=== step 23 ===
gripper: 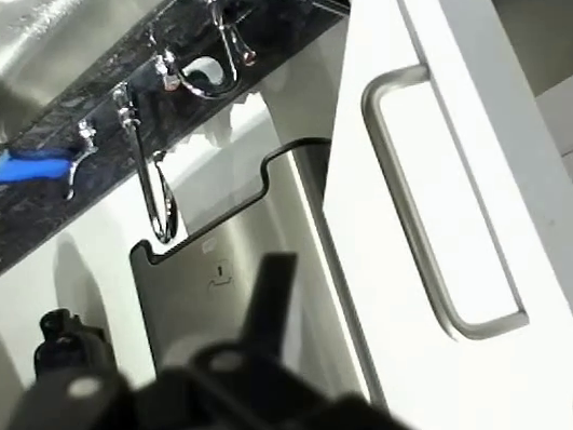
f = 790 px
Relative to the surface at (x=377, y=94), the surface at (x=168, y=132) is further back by 1.0 metres.
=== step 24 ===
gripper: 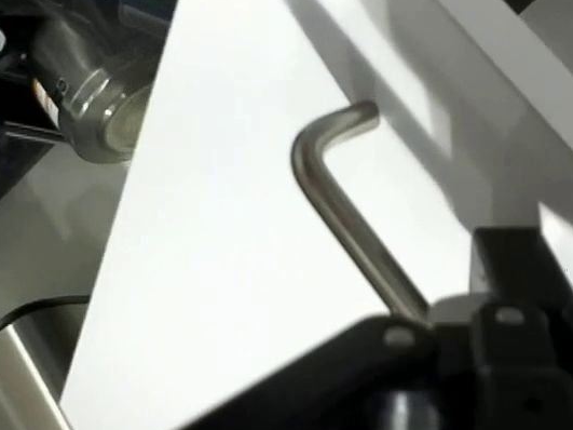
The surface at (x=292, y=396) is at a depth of 0.1 metres.
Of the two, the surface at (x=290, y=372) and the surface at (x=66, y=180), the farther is the surface at (x=66, y=180).
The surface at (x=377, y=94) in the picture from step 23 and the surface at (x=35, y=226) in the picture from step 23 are 1.4 metres apart.
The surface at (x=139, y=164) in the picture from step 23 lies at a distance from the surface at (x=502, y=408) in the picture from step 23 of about 1.0 metres.
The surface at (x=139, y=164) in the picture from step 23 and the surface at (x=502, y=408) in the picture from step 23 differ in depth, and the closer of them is the surface at (x=502, y=408) in the picture from step 23.
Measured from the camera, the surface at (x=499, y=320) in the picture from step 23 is 0.3 metres away.
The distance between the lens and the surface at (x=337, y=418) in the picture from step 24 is 0.1 metres.
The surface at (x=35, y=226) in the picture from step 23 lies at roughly 1.6 metres from the camera.
